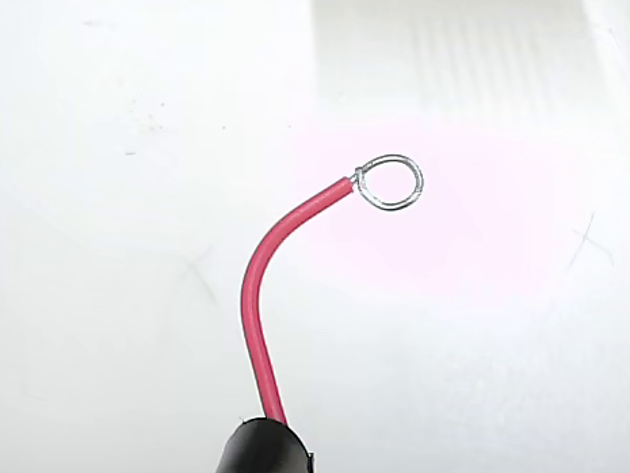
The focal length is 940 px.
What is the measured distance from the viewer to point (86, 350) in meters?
0.248

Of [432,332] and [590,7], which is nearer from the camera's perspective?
[432,332]

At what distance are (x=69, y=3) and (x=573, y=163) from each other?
0.176m

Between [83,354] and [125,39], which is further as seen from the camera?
[125,39]

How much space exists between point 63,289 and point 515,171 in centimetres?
13.4

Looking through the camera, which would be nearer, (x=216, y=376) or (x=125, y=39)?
(x=216, y=376)

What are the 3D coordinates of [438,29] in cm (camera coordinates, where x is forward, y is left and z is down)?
(28.9, -3.9, -6.6)

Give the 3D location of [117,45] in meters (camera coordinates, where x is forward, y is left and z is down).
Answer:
(0.293, 0.065, -0.062)

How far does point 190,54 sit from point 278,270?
0.080 meters

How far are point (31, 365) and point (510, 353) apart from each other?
131 mm

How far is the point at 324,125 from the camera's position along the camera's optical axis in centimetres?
27.5

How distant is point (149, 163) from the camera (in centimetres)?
27.3

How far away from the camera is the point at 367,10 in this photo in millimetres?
293

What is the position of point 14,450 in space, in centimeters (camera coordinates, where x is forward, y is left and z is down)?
(23.6, 8.3, 5.8)

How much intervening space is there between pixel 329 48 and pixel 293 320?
0.090m

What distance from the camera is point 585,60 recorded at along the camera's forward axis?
28.2 cm

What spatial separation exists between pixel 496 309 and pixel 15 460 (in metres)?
0.138

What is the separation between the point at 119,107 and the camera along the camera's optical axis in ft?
0.925

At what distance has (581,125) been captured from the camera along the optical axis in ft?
0.892

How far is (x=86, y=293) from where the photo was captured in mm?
255

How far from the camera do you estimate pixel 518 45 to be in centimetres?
28.5
